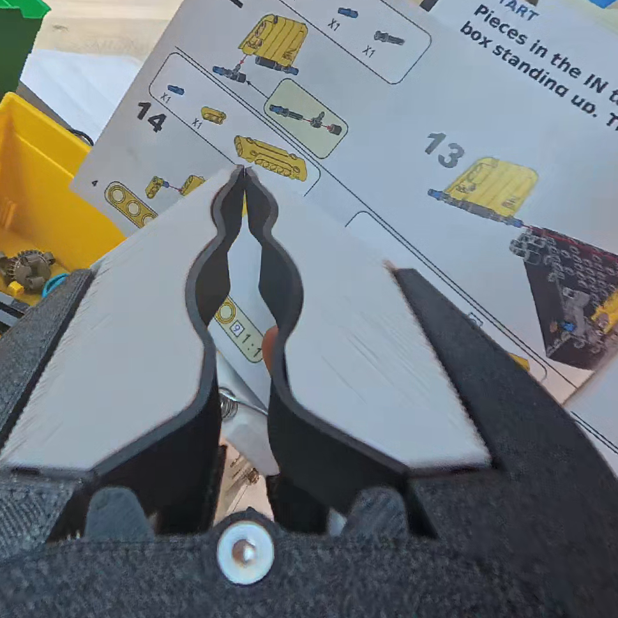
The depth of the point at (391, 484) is 6.9 centimeters.
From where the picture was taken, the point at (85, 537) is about 5.9 centimeters away.
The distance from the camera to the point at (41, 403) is 7.0 centimeters.
